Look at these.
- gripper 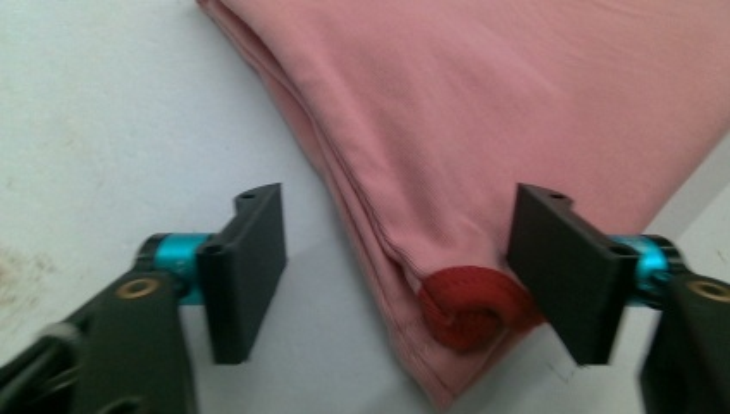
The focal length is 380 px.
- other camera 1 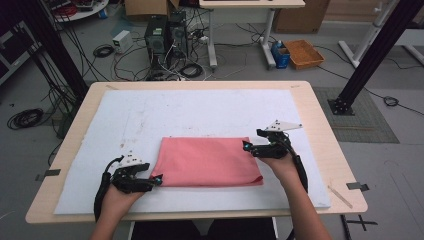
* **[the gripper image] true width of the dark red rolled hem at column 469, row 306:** 23 mm.
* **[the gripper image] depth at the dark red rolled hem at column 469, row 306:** 80 mm.
